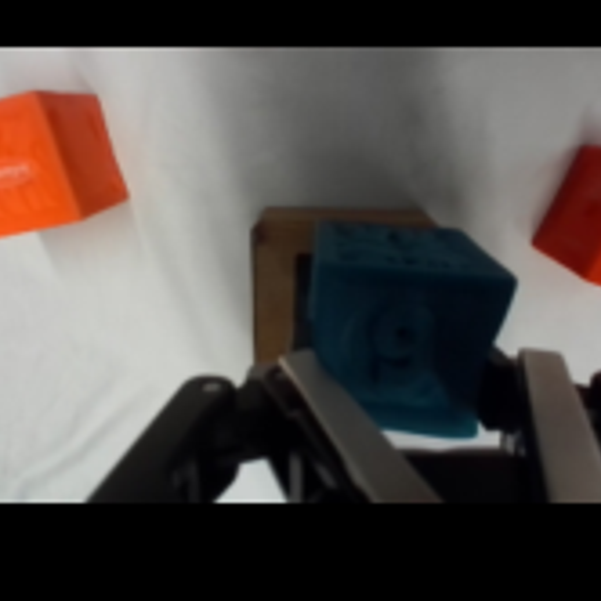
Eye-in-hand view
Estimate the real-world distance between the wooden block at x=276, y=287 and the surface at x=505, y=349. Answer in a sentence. That's roughly 143 millimetres.
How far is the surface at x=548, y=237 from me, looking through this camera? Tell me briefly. Close to 222 millimetres.
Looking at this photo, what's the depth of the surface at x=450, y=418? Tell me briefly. About 133 millimetres.
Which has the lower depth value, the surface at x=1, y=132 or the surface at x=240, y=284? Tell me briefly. Going with the surface at x=1, y=132.
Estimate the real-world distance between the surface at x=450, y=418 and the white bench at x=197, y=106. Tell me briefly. Roughly 182 millimetres.
